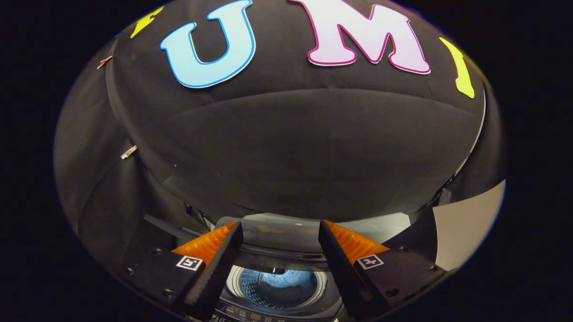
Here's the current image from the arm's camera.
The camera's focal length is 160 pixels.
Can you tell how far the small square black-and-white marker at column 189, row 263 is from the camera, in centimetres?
5.5 centimetres
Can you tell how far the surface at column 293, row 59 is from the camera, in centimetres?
24.3 centimetres
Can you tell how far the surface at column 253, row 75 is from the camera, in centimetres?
27.7 centimetres
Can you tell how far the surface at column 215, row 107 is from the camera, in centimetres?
33.5 centimetres
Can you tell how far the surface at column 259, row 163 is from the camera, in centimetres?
44.1 centimetres
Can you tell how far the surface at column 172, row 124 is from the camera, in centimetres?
38.3 centimetres
